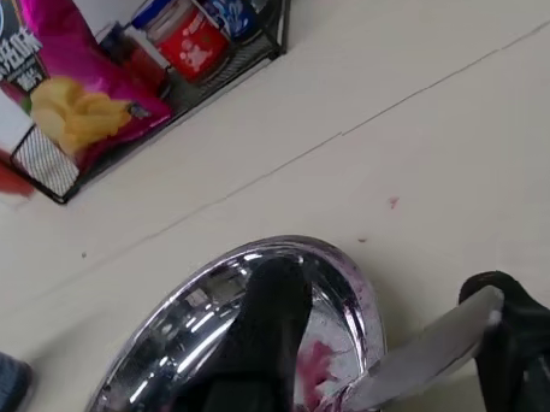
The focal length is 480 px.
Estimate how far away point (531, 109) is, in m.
0.191
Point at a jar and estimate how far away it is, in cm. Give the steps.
Pixel: (185, 37)
Endpoints: (162, 54), (203, 15)
Size in the image = √((203 − 162)² + (54 − 15)²) = 57 px
Real size ≈ 5.3 cm
Depth = focal length × real size / size in the image = 480 × 5.3 / 57 = 44.6 cm
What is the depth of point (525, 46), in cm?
21.9
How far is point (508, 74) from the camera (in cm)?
21.4
